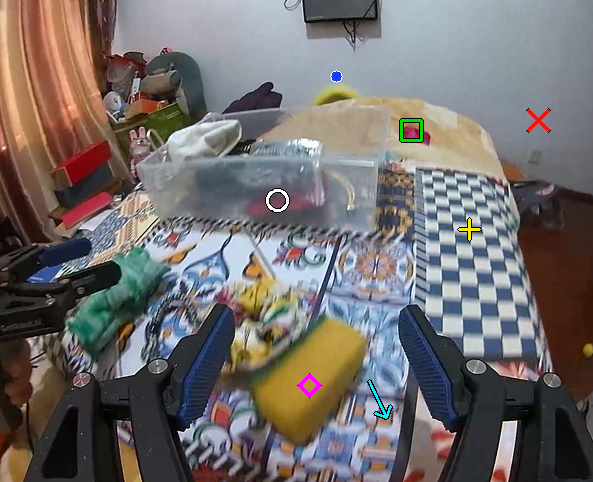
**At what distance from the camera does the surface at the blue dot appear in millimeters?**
Approx. 1410 millimetres

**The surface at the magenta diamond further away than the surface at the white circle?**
No

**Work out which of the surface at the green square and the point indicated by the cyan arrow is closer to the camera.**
The point indicated by the cyan arrow

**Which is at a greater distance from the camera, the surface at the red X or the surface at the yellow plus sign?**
The surface at the red X

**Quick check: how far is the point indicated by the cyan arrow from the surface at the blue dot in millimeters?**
Approx. 1656 millimetres

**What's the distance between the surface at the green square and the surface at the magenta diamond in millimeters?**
Approx. 781 millimetres

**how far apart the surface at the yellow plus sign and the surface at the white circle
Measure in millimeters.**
Approx. 179 millimetres

